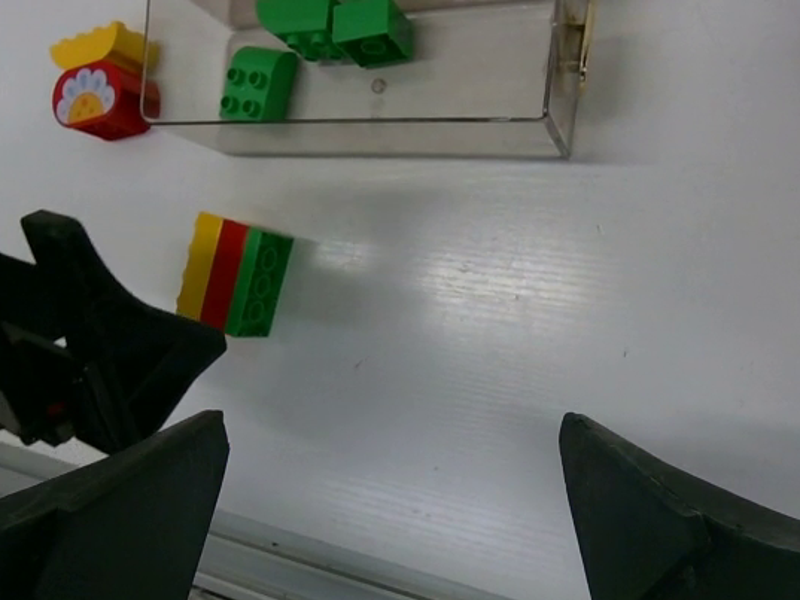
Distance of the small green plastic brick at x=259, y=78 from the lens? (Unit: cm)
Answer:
32.6 centimetres or so.
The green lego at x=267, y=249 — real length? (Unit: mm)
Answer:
Around 61 millimetres long.
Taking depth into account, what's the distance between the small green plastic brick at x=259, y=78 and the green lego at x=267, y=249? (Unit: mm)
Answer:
It comes to 95 millimetres.
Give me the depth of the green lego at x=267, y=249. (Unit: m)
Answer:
Maybe 0.335 metres.
